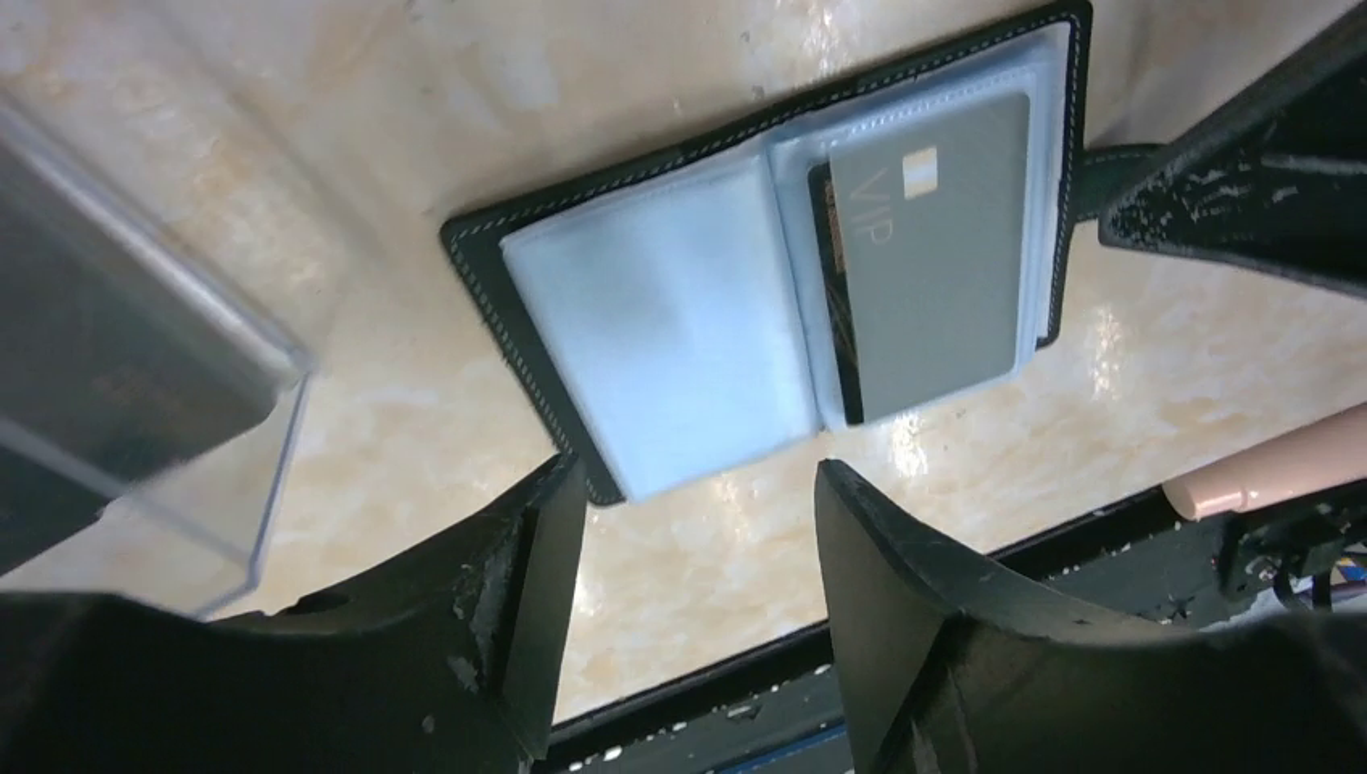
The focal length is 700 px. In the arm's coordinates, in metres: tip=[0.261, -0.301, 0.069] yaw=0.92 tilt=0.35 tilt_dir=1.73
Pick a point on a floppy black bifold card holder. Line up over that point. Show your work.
Floppy black bifold card holder: at (505, 234)
Going straight down, the gripper lands at: (655, 367)
Gap right in the picture ≈ -0.032 m
Gap up in the picture ≈ 0.039 m
Picture right, in the arm's axes = (cos(yaw), sin(yaw)) = (cos(0.92), sin(0.92)) = (0.606, 0.796)
Picture up, in the arm's axes = (-sin(yaw), cos(yaw)) = (-0.796, 0.606)
Move = gap right × picture right + gap up × picture up = -0.032 × (0.606, 0.796) + 0.039 × (-0.796, 0.606) = (-0.050, -0.002) m
Target = tip + move = (0.261, -0.301) + (-0.050, -0.002) = (0.211, -0.303) m
Distance to move = √((-0.050)² + (-0.002)²) = 0.050 m
Lined up already (within 0.02 m)? 0.050 ≥ 0.02, so no
